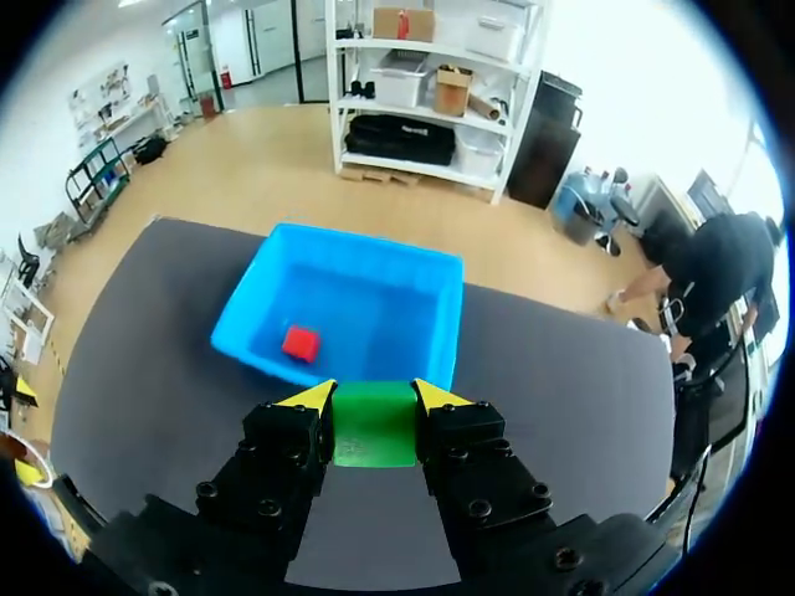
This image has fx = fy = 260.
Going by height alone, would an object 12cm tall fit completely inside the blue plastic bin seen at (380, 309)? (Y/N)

N.

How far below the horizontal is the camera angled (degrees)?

58

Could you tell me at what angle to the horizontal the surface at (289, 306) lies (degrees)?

4

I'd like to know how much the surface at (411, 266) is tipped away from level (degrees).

85

